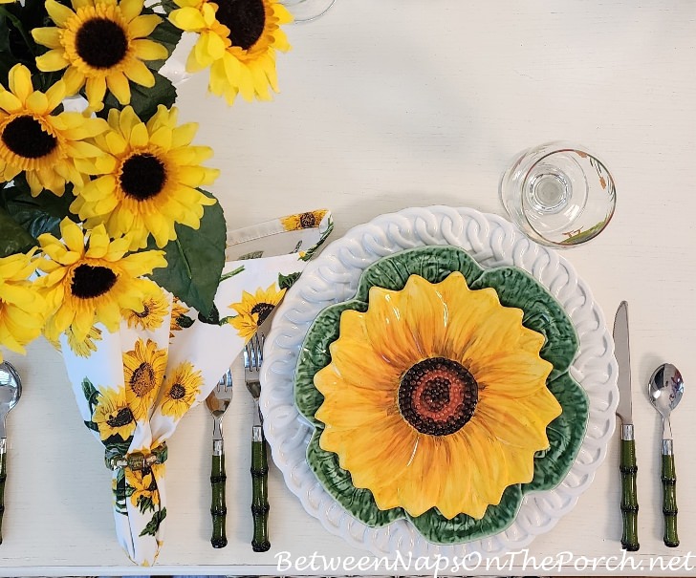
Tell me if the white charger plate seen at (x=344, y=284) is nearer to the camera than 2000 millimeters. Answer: Yes.
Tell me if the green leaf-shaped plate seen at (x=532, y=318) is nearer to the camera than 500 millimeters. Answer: No.
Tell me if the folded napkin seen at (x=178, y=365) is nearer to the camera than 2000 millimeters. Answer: Yes.
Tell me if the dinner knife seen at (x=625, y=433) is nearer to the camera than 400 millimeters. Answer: No.
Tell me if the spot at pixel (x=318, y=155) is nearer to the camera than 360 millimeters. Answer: No.
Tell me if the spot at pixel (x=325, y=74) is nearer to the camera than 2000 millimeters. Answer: Yes.
